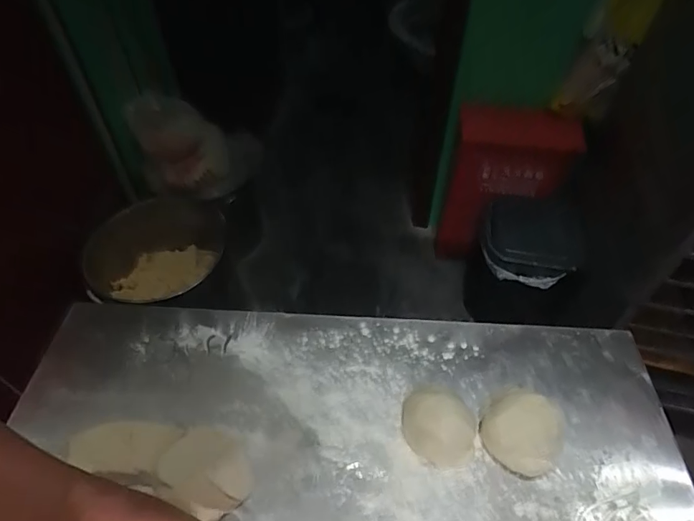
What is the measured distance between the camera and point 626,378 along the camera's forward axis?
58.9 centimetres

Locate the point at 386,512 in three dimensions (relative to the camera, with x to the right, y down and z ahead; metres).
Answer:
(0.042, 0.272, 0.483)

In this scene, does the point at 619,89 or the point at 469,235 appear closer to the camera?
the point at 619,89

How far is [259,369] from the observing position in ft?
1.94

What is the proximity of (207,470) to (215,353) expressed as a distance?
173 millimetres

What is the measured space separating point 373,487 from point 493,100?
49.37 inches

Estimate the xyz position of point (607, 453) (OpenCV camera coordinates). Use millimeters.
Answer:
(306, 226, 526)

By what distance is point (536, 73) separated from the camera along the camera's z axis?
1315 mm

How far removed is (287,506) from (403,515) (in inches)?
4.98

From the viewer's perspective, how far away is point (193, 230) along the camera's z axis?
1.55 metres

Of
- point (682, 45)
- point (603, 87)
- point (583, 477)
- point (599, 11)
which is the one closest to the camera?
point (583, 477)

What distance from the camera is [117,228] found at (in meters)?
1.45

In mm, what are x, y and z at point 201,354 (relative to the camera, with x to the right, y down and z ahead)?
(-199, 129, 614)

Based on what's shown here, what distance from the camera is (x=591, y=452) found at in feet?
1.73

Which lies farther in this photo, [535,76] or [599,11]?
[535,76]

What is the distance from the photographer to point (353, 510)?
0.48m

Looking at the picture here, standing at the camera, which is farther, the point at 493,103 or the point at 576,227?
the point at 493,103

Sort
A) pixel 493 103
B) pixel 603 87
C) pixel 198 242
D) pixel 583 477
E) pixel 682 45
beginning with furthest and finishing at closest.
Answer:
pixel 198 242
pixel 493 103
pixel 603 87
pixel 682 45
pixel 583 477

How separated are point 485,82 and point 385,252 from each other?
776mm

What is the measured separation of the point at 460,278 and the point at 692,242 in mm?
923

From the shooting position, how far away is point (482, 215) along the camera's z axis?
5.196 feet

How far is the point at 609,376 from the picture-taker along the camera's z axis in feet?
1.94

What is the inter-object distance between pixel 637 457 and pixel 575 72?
1.13 m
